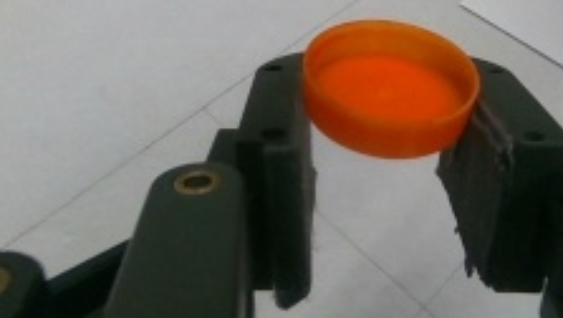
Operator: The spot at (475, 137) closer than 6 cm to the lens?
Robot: No
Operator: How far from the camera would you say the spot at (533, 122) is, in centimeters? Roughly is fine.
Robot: About 8 cm
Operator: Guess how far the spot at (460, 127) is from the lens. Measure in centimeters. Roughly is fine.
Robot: About 10 cm
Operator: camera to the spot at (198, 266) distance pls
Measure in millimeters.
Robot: About 64 mm
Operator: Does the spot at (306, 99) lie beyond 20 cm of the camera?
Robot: No
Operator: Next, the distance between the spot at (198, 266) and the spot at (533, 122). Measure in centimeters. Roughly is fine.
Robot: About 6 cm
